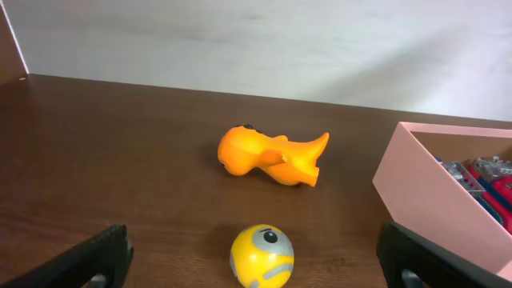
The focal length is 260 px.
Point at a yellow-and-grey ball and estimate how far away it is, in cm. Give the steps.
Pixel: (262, 256)
Opposite edges: (230, 256), (294, 256)
Size in pixels = 294 - 230 = 64 px
True size ≈ 5.4 cm
Distance from the camera = focal length · true size / size in pixels = 260 · 5.4 / 64 = 21.9 cm
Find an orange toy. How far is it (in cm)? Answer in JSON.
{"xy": [272, 156], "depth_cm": 33.0}
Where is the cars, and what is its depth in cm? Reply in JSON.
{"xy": [488, 180], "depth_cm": 33.2}
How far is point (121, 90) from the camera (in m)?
0.580
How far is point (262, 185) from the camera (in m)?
0.362
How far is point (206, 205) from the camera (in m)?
0.321
